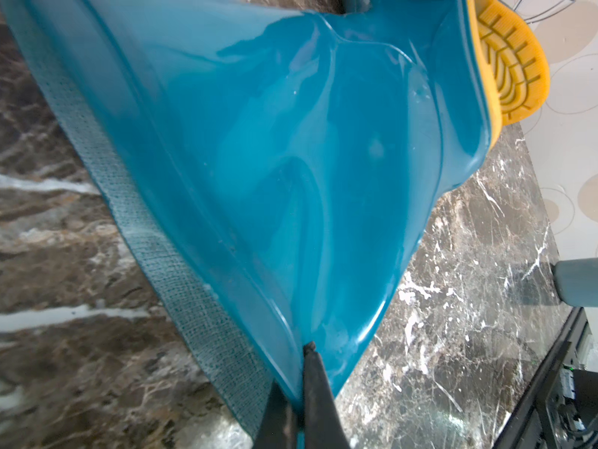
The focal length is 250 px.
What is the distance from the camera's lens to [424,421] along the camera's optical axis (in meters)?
0.18

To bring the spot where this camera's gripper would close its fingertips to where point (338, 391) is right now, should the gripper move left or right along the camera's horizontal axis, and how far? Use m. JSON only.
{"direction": "right", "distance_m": 0.021}

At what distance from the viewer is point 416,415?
6.89 inches

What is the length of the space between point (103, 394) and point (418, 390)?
18.9 centimetres

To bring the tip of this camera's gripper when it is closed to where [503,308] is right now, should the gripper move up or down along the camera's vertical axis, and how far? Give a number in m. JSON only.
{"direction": "down", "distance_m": 0.043}

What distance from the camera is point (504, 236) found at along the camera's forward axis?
13.79 inches

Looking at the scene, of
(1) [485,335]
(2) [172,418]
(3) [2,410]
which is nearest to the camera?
(3) [2,410]

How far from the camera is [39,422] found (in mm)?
76

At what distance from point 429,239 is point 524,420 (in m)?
0.22

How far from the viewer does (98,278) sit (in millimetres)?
91

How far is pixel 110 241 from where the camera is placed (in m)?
0.10

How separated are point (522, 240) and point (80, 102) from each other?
53.0cm

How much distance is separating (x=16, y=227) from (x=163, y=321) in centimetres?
5.5

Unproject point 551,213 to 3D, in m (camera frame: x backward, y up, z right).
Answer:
(-0.575, 0.023, 0.573)

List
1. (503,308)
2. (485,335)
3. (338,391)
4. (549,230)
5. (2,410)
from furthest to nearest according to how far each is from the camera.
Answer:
(549,230) > (503,308) > (485,335) > (338,391) > (2,410)

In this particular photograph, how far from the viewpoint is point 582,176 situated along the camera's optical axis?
53.4 cm

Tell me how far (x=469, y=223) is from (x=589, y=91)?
20.68 inches

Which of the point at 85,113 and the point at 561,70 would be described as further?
the point at 561,70

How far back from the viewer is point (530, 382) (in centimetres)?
30.7

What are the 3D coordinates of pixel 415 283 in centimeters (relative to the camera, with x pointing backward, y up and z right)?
(-20.4, -4.5, 9.3)

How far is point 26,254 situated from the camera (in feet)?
0.27

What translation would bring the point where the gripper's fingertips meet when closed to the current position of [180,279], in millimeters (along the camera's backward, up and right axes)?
(-8, 29, -48)

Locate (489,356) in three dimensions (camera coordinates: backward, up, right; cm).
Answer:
(-25.4, -12.4, 19.1)

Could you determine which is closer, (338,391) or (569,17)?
(338,391)

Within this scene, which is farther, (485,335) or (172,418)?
(485,335)

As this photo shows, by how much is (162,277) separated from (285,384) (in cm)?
6.2

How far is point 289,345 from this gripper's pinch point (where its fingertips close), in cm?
0.9
